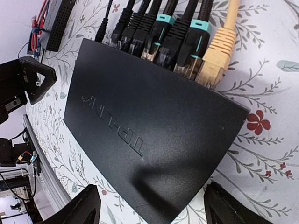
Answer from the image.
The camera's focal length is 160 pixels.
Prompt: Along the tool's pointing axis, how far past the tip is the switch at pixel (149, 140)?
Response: 14 mm ahead.

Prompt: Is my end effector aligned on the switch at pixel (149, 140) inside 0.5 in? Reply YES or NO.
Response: NO

